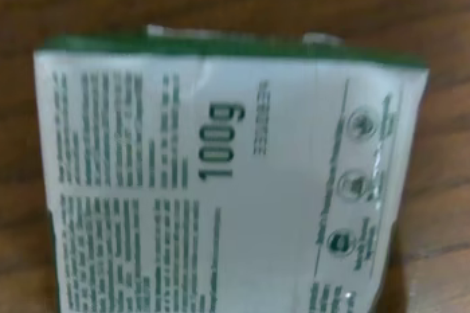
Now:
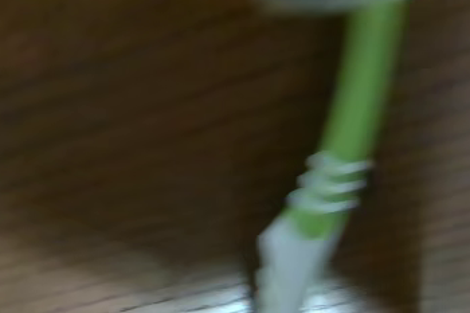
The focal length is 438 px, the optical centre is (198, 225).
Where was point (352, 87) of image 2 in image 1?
out of view
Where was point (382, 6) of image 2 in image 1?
out of view
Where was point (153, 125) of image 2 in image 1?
out of view
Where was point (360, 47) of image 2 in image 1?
out of view
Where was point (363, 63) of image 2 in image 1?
out of view
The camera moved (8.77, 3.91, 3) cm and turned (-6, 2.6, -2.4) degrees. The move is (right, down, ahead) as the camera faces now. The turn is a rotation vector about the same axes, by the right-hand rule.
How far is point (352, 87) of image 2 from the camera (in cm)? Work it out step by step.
Match in image 1: out of view, so can't triangulate
Estimated depth ~ 7.4 cm
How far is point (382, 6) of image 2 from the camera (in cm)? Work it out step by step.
Match in image 1: out of view, so can't triangulate
Estimated depth ~ 7.0 cm
